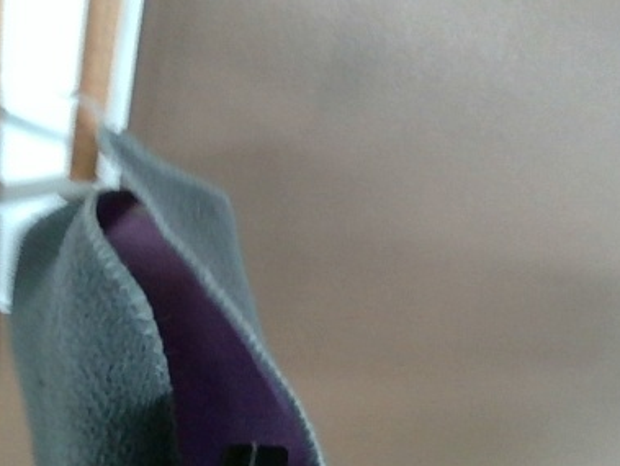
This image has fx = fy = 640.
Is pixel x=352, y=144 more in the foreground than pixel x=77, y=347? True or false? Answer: False
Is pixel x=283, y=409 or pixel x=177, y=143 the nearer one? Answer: Pixel x=283, y=409
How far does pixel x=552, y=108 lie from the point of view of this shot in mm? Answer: About 481 mm
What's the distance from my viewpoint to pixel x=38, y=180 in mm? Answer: About 274 mm
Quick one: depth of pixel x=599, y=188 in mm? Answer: About 535 mm
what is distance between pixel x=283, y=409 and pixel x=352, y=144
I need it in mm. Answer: About 243 mm
